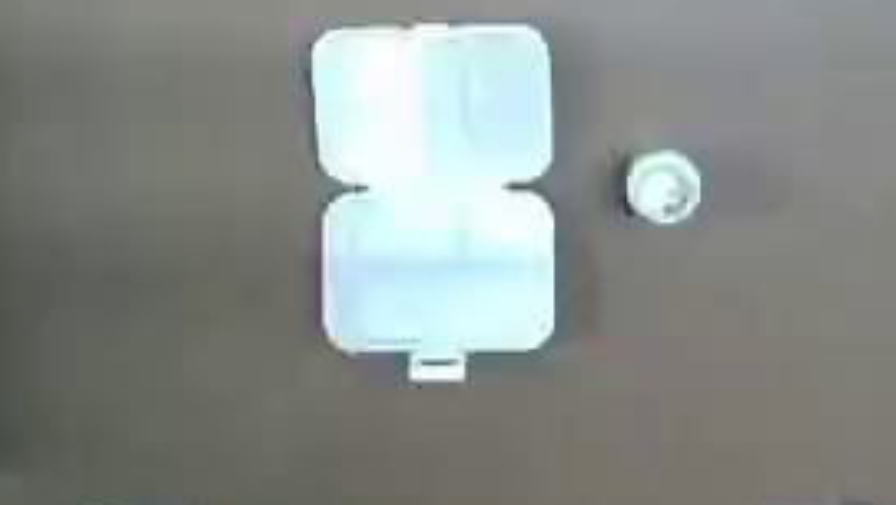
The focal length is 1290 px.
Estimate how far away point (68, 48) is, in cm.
61.5
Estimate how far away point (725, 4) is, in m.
0.610
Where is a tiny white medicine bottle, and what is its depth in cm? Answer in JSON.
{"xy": [662, 191], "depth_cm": 57.5}
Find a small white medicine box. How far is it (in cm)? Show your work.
Pixel: (429, 191)
Edges: (429, 24), (445, 376)
Size in pixels = sqrt((445 - 429)**2 + (376 - 24)**2) = 352 px
True size ~ 16.4 cm
Distance from the camera = focal length * true size / size in pixels = 1290 * 16.4 / 352 = 60.1 cm
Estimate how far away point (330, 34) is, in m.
0.591
